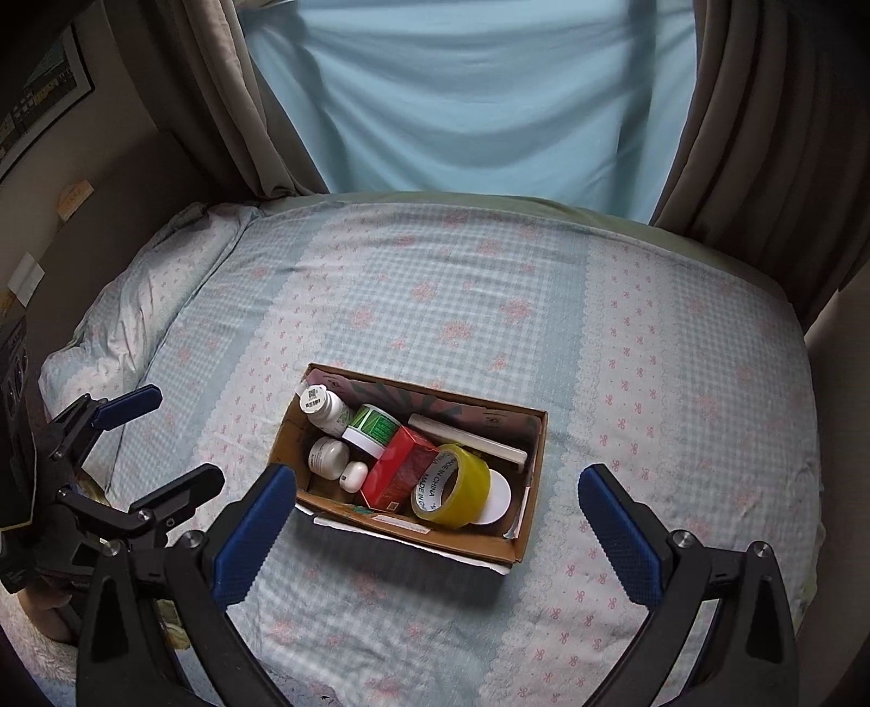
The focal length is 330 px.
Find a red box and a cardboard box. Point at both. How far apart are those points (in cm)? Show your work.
Red box: pixel (409, 452), depth ~ 37.4 cm
Cardboard box: pixel (496, 546), depth ~ 32.5 cm
Gap across the image ~ 13.8 cm
Depth gap = 37.4 - 32.5 = 4.9 cm
Distance = sqrt(gap across the image**2 + depth gap**2) = sqrt(13.8**2 + 4.9**2) = 14.6 cm
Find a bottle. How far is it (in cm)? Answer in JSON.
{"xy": [324, 408], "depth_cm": 39.2}
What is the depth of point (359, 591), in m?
0.362
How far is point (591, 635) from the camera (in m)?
0.289
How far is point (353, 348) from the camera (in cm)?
55.2
